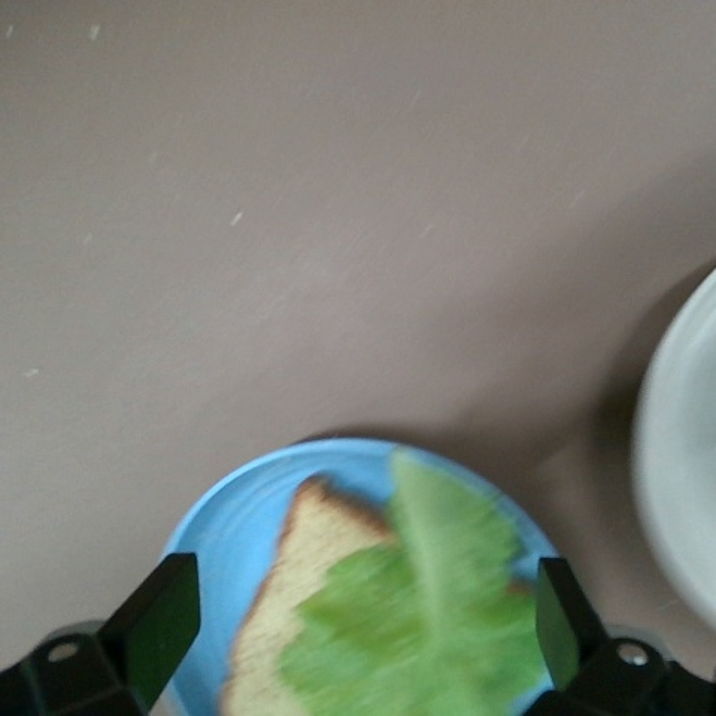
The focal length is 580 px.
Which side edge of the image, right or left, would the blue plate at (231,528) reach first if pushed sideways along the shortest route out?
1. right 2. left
2
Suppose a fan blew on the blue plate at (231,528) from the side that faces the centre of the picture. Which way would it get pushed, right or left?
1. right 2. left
2
